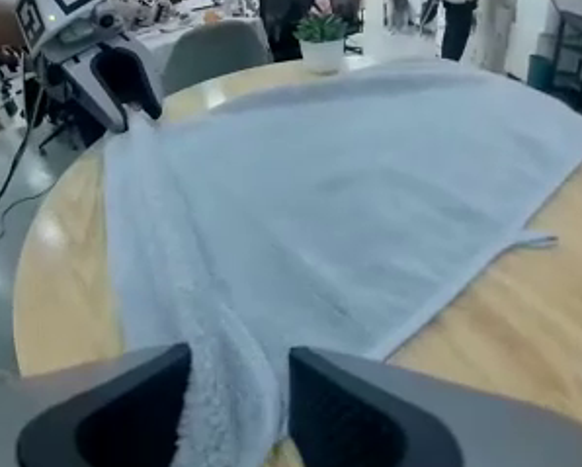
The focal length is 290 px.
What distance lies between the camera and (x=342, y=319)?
0.144m

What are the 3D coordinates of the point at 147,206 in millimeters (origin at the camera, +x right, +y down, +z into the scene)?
(-101, -18, 192)

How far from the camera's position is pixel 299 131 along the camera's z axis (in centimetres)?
27.5

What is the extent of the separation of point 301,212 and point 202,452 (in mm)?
148

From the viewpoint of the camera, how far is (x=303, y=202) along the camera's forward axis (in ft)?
0.673

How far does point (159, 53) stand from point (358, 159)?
101.8cm

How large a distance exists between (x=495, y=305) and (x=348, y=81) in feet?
1.002

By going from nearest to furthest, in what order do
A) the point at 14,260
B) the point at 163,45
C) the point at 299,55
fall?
the point at 163,45 < the point at 14,260 < the point at 299,55

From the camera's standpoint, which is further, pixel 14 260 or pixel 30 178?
pixel 30 178

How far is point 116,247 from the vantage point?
0.578 ft

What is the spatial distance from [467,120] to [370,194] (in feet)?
0.563

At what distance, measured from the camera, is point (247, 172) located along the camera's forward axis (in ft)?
0.762

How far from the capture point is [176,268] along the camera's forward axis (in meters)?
0.158

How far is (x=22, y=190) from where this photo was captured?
5.706ft

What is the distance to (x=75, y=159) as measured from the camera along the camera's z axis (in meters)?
2.003

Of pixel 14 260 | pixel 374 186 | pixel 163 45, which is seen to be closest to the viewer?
pixel 374 186

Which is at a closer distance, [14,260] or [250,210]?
[250,210]

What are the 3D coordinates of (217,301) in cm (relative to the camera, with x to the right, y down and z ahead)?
(-3.7, 3.6, 15.0)

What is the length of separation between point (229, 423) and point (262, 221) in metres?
0.121

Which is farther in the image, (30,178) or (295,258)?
(30,178)

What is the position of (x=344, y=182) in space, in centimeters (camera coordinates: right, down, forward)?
(4.0, -3.7, 21.8)

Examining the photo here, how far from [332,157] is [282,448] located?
0.205 meters

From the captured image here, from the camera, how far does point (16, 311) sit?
14.1 centimetres
